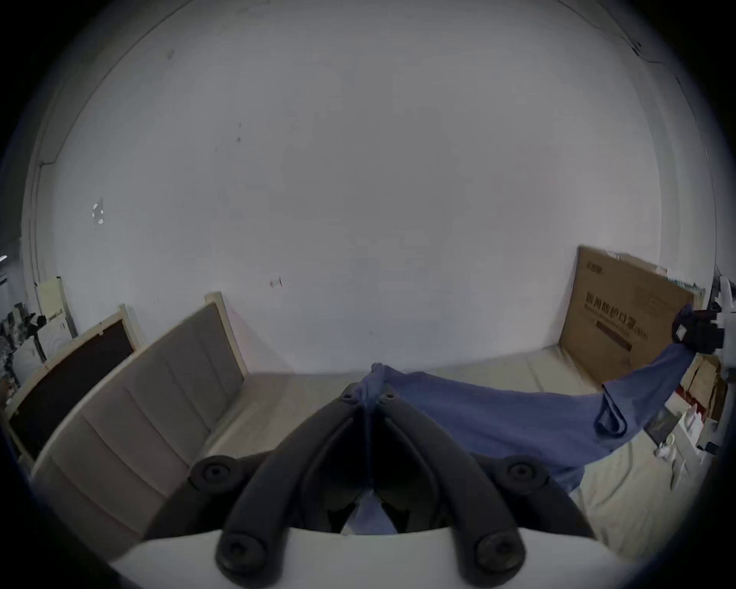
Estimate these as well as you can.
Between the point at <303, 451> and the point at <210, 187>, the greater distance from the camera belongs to the point at <210, 187>.
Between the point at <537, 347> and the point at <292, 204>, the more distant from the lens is the point at <537, 347>.
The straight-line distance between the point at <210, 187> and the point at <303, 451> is 90 centimetres.
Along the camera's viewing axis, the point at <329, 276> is 71 centimetres out.
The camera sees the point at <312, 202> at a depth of 63 centimetres.
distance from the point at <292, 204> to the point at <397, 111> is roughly 45 centimetres
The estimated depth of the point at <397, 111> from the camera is 52 centimetres.
